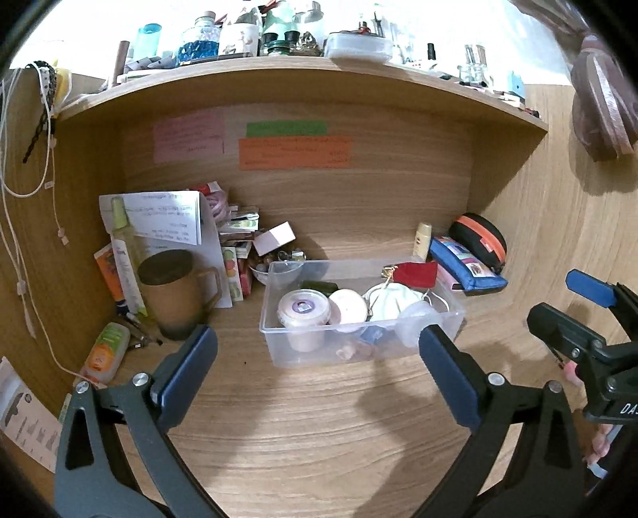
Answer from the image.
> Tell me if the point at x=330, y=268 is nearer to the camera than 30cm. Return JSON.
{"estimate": false}
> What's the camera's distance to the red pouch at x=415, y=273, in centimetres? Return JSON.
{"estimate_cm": 34.3}
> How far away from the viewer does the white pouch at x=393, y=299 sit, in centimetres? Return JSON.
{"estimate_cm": 32.9}
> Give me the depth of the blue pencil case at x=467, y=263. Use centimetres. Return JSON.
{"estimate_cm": 41.3}
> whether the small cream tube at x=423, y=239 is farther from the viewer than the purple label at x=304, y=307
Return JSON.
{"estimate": true}
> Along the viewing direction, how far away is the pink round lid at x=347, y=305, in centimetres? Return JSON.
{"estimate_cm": 33.2}
